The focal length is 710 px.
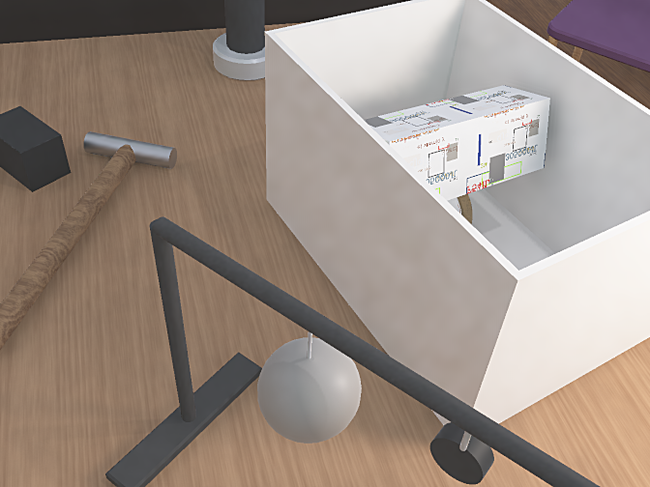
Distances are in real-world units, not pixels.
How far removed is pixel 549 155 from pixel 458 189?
0.142 meters

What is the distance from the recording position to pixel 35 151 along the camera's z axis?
0.825 meters

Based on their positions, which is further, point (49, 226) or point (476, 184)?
point (49, 226)

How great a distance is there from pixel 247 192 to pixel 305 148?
178 mm

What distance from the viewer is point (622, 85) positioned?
8.588ft

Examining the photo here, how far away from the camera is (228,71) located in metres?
1.042

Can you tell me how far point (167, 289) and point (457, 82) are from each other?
510mm

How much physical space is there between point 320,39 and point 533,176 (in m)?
0.287

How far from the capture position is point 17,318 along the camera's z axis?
2.288 ft

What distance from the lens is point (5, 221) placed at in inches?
32.06

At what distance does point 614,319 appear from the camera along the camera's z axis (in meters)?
0.637

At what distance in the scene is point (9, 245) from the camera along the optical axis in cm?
78.8

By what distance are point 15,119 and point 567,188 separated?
0.642 meters

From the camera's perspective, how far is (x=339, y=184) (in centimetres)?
67.3

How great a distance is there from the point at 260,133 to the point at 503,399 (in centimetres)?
50.9

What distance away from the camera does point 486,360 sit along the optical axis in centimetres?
54.7

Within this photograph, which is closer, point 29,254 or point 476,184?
point 476,184

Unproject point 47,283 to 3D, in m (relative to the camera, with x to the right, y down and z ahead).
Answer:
(-0.283, 0.041, 0.741)

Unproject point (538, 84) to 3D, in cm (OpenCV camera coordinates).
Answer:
(22.9, -17.1, 74.9)

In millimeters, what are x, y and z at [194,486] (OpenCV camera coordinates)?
(-108, 203, 599)
